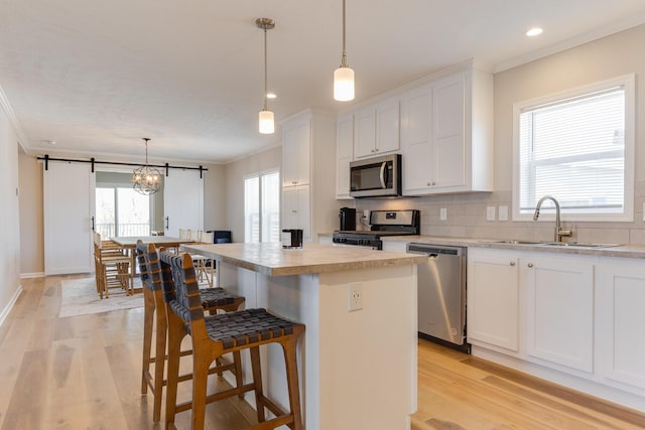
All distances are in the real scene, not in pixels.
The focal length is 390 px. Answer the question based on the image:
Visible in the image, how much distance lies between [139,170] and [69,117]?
259 centimetres

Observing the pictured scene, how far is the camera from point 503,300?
2.76m

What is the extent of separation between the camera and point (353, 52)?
301cm

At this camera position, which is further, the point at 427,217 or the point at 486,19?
the point at 427,217

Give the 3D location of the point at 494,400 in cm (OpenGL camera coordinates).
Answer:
(102, -110, -230)

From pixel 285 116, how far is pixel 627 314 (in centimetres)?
389

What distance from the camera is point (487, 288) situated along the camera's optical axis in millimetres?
2861

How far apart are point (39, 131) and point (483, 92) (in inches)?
233

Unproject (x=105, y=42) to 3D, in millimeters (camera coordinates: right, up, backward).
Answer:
(-1563, 1240, -2795)

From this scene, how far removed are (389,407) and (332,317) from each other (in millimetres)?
576

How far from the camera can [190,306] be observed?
1.45m

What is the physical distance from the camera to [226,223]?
8.72m

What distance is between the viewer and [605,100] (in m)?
2.69

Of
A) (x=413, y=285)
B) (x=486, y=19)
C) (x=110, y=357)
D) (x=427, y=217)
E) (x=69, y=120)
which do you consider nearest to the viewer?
(x=413, y=285)

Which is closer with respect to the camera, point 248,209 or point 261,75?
point 261,75

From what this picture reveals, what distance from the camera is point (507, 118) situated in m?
3.25

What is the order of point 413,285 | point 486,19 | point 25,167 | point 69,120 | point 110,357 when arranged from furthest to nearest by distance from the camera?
point 25,167 > point 69,120 > point 110,357 > point 486,19 > point 413,285

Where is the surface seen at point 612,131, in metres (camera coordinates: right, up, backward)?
(1.98, 0.57, -2.66)

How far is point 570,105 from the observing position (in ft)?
9.43

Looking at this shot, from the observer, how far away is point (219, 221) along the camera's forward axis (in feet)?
28.7

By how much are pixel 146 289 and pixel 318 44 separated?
6.75ft

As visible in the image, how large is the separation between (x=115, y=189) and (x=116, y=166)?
8.33ft

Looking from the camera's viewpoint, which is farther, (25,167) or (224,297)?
(25,167)
